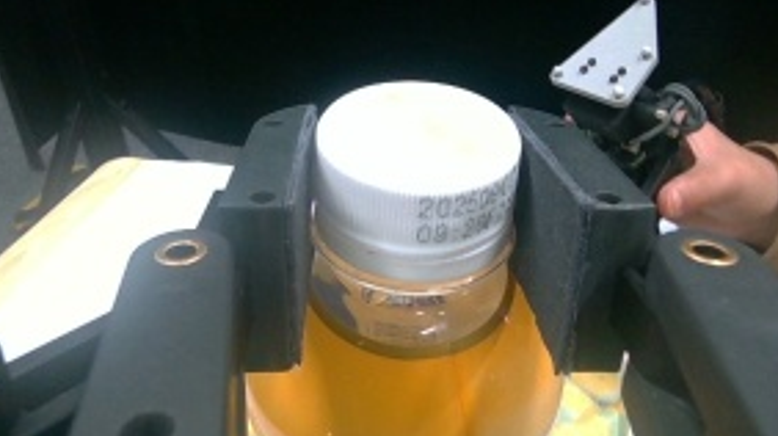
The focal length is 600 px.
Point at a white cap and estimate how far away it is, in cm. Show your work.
Position in the image: (384, 222)
Opposite edges: (319, 177), (514, 186)
Span in the image = √((514 − 319)² + (186 − 177)²) = 195 px
Real span ≈ 3.0 cm
Distance from the camera = focal length × real span ÷ span in the image = 600 × 3.0 ÷ 195 = 9.2 cm
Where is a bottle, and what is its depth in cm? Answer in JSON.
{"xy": [406, 415], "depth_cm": 10.0}
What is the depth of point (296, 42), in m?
1.221
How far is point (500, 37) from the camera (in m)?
1.011
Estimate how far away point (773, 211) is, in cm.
38.1
